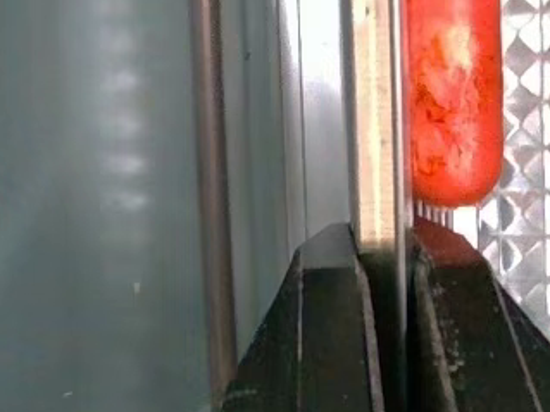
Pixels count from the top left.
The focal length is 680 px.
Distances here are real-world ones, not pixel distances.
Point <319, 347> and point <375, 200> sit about 20 millimetres from each other.
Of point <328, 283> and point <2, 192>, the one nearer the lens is point <328, 283>.
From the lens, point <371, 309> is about 71 millimetres away.
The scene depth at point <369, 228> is 79 millimetres.
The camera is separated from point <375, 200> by 79 millimetres.
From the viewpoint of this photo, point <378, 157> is 79 millimetres away.
